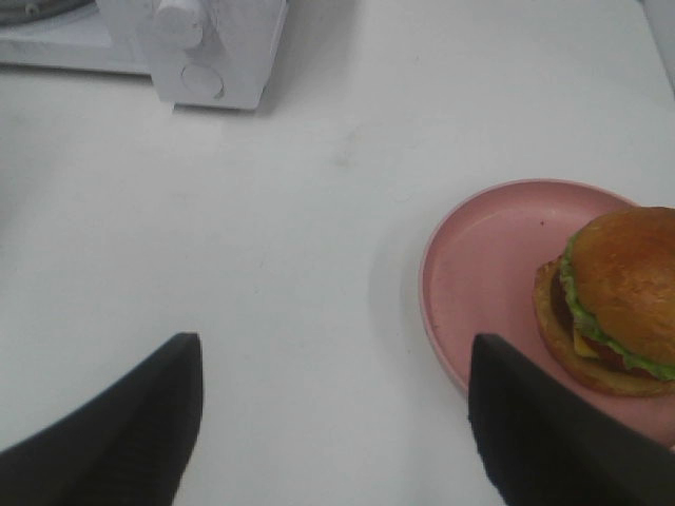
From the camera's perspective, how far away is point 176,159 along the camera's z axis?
47.4 centimetres

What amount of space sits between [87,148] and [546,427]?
0.487 meters

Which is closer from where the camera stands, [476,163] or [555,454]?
[555,454]

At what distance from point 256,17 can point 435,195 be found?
0.701 ft

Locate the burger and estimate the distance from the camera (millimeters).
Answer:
(617, 300), 299 millimeters

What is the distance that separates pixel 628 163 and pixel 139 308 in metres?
0.428

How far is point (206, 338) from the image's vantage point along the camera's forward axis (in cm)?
37.5

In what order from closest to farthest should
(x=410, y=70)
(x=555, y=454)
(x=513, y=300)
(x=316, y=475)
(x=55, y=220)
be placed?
(x=555, y=454), (x=316, y=475), (x=513, y=300), (x=55, y=220), (x=410, y=70)

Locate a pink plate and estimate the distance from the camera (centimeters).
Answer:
(485,263), 40.3 centimeters

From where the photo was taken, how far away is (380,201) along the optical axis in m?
0.447

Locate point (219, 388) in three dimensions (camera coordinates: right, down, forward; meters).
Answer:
(-0.079, 0.105, 0.354)

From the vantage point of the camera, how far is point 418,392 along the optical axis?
0.353 meters

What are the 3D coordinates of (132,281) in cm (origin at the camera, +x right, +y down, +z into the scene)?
(-15.6, 3.8, 40.2)

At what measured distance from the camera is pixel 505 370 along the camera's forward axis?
10.1cm

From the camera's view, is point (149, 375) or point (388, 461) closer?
point (149, 375)

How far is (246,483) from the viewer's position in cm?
32.1

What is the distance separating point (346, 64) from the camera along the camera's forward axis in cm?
55.1

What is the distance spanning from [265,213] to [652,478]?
0.390m

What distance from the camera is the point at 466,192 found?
0.453 meters
